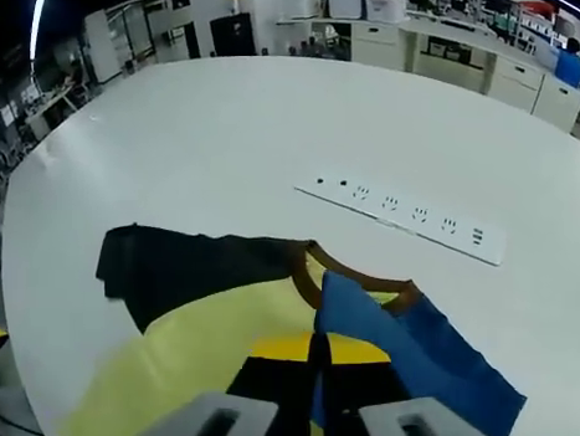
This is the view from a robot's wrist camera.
**Question:** Say the depth of pixel [463, 67].
**Answer:** 277.8 cm

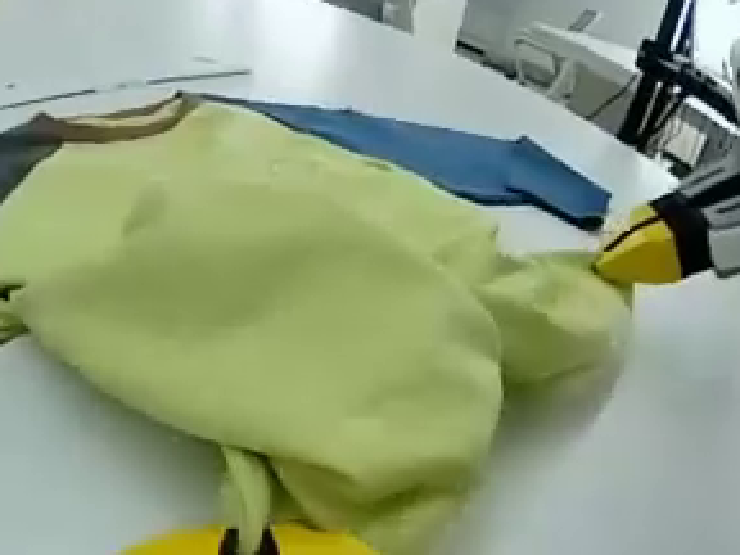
**Question:** Say the depth of the thin pale strip seen at [91, 91].
**Answer:** 38.7 cm

